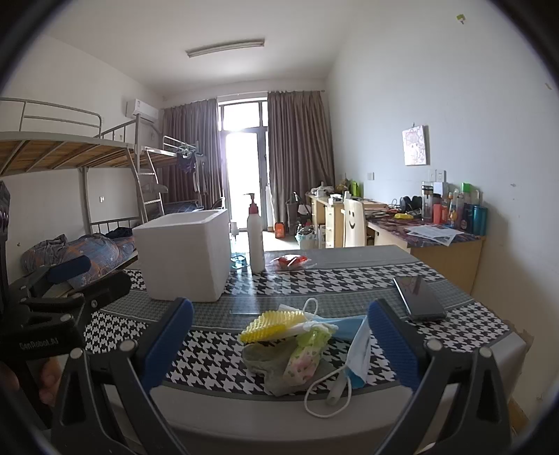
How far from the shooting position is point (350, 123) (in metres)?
2.510

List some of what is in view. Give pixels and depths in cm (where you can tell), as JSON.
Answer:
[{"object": "red packet", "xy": [290, 261], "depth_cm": 53.6}, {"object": "yellow foam net", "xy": [271, 324]}, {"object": "foam box", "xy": [183, 256], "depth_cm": 36.8}, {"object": "small floral pouch", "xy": [303, 361], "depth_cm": 19.1}, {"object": "blue face mask", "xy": [358, 354], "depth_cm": 21.4}, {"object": "dark phone", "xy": [419, 298], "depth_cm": 33.2}]

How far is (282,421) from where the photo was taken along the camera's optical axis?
0.159 meters

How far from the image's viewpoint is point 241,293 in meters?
0.431

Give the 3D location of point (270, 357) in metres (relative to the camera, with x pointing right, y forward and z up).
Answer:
(-0.011, 0.241, -0.148)

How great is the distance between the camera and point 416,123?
1.185 m

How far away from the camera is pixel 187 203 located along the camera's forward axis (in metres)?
3.633

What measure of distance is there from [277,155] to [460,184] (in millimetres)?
3174

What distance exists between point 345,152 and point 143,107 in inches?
135.45

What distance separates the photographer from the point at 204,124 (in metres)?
3.434

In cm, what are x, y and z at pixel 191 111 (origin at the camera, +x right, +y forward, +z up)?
(-168.6, 335.9, 244.8)

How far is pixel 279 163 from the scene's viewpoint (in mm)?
3670

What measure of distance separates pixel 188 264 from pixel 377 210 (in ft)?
4.673

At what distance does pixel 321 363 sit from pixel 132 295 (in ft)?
1.420

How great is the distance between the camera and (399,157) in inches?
60.42

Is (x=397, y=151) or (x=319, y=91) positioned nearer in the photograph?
(x=397, y=151)

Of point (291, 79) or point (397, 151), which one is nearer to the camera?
point (397, 151)
